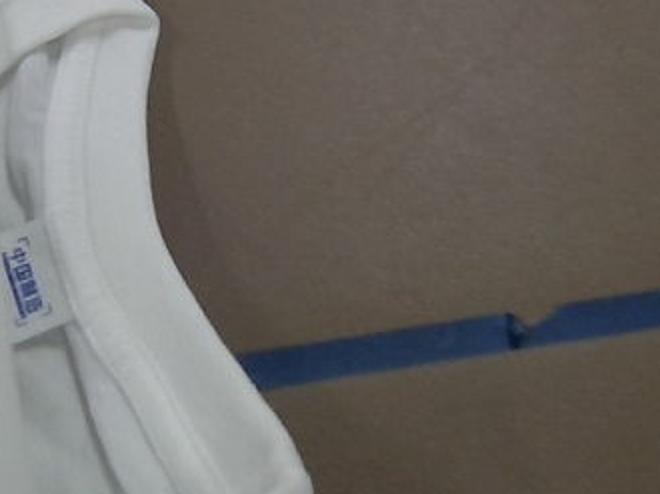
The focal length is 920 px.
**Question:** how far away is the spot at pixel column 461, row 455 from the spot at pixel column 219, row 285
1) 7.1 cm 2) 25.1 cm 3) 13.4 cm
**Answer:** 1) 7.1 cm

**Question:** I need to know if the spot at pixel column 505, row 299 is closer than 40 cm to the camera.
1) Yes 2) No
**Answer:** 1) Yes

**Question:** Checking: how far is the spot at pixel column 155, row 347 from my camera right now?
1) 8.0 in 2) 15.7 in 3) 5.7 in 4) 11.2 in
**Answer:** 1) 8.0 in

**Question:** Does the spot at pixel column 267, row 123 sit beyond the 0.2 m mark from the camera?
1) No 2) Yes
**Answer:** 2) Yes

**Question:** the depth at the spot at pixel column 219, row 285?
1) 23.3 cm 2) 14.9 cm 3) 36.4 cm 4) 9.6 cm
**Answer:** 1) 23.3 cm

